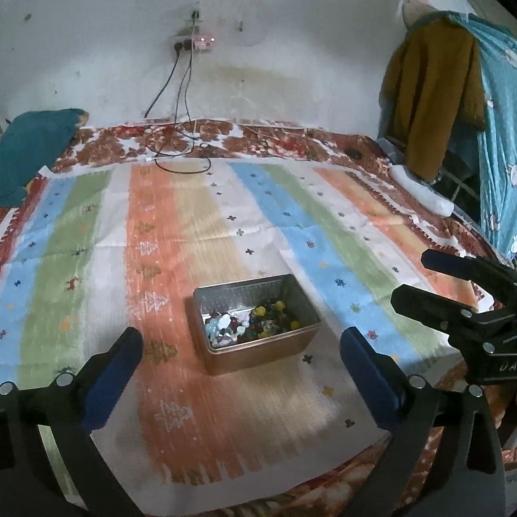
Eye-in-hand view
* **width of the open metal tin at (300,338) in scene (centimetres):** 11.1
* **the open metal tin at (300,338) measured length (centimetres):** 16.5
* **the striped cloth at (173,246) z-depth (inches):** 17.3
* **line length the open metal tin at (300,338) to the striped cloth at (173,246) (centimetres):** 28.1
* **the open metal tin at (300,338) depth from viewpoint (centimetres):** 27.8
